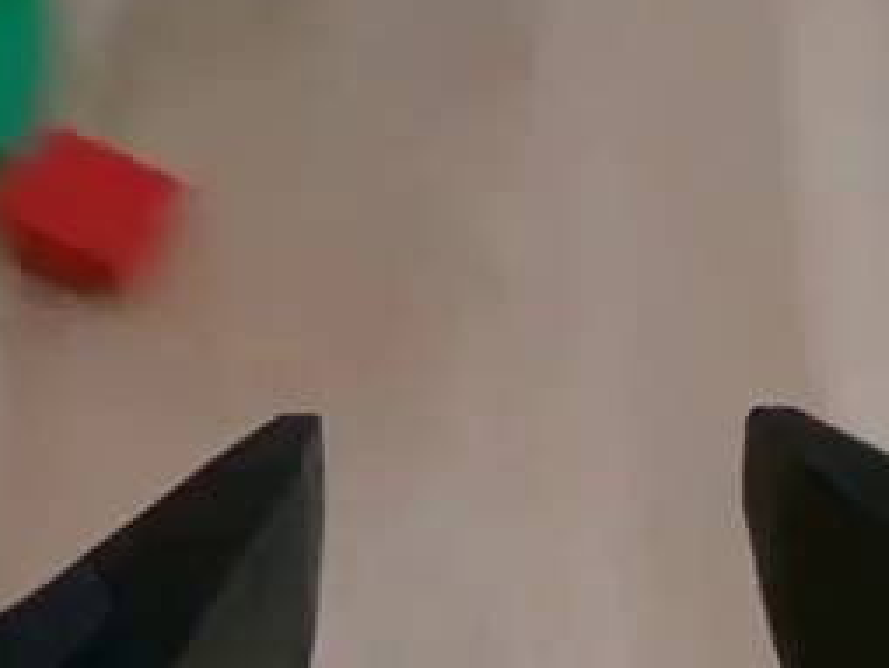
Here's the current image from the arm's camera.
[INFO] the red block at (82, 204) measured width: 4.0 centimetres.
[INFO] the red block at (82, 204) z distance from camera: 26.4 centimetres.
